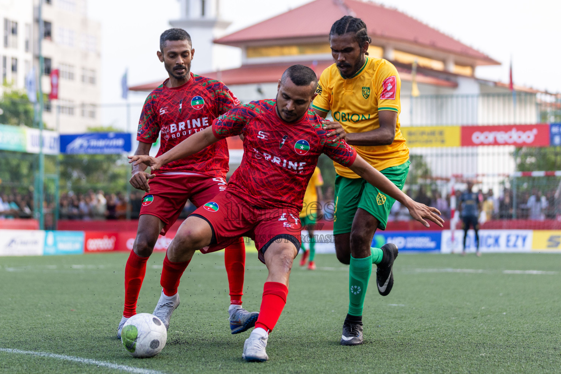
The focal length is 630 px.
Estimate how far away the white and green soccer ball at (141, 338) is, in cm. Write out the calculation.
Edge pixels: (121, 335), (166, 335)
Physical span ≈ 29.4 cm
Span in pixels = 166 - 121 = 45 px
Distance = focal length · physical span / span in pixels = 630 · 29.4 / 45 = 411.6 cm
